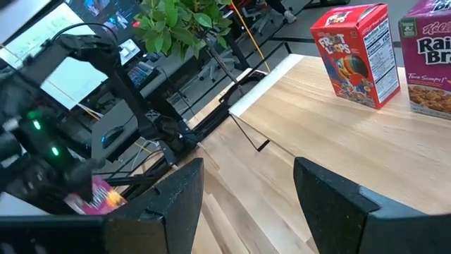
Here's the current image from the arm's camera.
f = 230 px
<question>If this image were split down the middle into two tiles, which tile would hold the pink Raisin Bran box at [425, 25], left or right?</question>
<answer>right</answer>
<question>Measuring x from the photo's centre, increasing to the right, is the red box at [349, 31]'s horizontal error positive or negative?</question>
<answer>positive</answer>
